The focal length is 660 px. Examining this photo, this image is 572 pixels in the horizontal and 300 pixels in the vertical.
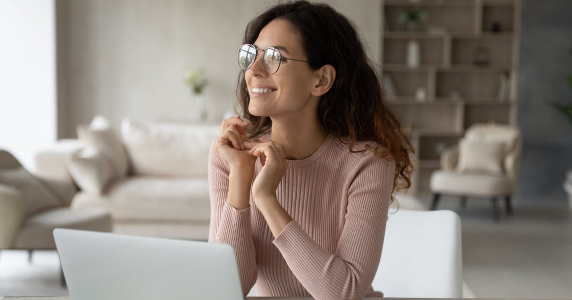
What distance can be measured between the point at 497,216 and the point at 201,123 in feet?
9.05

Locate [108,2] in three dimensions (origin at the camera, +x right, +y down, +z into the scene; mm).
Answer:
(-1825, -1514, 6791)

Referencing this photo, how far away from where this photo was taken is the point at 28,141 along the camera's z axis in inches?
239

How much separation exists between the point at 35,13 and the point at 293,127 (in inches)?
210

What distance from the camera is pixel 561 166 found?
7149 mm

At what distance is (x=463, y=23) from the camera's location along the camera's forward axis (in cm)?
738

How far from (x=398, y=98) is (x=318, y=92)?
19.6 feet

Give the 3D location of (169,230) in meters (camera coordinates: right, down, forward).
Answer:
(-0.79, 0.55, 4.47)

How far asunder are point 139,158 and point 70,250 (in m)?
4.27

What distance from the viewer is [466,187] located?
19.4 feet

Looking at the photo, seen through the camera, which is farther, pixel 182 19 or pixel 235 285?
pixel 182 19

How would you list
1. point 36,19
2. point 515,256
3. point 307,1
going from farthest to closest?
point 36,19
point 515,256
point 307,1

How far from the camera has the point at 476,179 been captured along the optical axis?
5.87 m

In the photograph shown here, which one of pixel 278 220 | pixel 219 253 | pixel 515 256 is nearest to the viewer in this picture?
pixel 219 253

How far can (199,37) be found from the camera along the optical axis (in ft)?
22.6

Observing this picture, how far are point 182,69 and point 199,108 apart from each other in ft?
1.43

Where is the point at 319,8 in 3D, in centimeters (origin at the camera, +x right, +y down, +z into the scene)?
(7, -31, 145)

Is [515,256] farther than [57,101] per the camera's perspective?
No

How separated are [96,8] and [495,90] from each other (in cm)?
438

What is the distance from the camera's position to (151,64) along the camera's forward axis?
688 cm

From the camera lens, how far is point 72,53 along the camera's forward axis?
22.2ft

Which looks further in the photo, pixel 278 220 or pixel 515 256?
pixel 515 256

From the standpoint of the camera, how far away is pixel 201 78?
268 inches
